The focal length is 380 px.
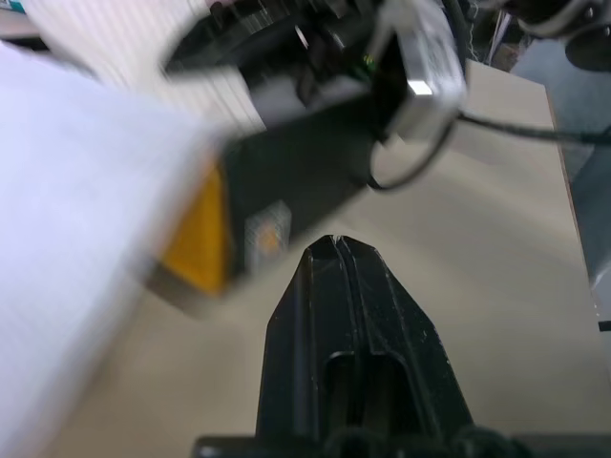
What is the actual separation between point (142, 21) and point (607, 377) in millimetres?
297

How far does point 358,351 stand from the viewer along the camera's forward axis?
0.060 meters

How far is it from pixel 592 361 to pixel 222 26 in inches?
10.45

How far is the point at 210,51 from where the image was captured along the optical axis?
16.2 centimetres

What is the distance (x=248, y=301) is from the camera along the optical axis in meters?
0.186

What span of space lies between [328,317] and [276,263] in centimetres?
14.2

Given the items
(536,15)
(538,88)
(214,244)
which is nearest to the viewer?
(214,244)

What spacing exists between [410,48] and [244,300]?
0.136m

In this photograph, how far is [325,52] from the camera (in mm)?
172

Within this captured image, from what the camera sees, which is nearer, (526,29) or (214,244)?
(214,244)

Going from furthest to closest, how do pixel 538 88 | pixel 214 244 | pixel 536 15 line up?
pixel 538 88 > pixel 536 15 > pixel 214 244

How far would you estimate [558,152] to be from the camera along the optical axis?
1.316 feet

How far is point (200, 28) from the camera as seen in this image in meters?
0.160

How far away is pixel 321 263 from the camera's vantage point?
78 millimetres

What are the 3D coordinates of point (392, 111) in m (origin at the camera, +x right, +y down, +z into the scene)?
(0.042, -0.056, 0.177)

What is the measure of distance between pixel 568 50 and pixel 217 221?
0.298 m

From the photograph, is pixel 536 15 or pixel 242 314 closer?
pixel 242 314

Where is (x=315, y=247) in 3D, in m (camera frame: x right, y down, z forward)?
(0.003, 0.004, 0.087)

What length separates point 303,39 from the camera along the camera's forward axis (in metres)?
0.175

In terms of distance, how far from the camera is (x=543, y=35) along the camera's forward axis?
0.275 m

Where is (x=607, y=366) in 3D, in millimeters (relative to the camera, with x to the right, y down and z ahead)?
(175, 79, 215)

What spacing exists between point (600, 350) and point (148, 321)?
0.254 metres

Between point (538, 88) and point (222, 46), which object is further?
point (538, 88)
